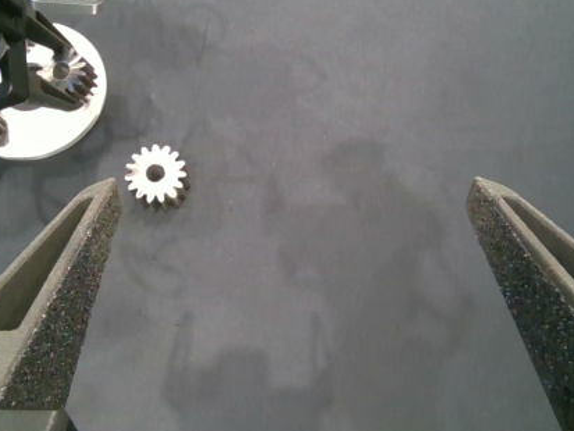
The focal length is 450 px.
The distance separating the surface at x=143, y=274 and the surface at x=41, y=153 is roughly 0.140 metres.
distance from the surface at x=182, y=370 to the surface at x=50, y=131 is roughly 0.235 metres
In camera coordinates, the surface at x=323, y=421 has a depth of 0.354 metres.
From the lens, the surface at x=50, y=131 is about 0.380 metres away.
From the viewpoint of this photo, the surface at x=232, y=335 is 0.364 metres away.
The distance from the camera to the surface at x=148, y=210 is 0.381 metres.
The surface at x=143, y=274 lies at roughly 0.368 metres from the camera.
